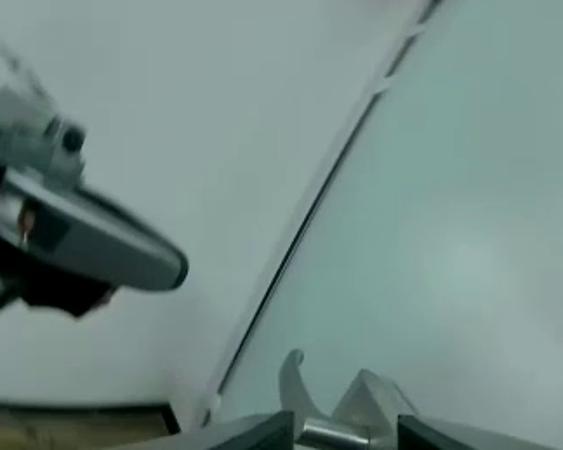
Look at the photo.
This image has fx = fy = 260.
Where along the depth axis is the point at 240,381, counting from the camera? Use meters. 0.818 m
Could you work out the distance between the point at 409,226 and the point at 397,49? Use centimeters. 74.9 cm
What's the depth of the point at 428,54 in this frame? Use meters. 0.810 m
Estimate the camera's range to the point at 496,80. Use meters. 0.592 m
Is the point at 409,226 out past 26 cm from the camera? Yes
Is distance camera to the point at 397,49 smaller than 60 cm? No
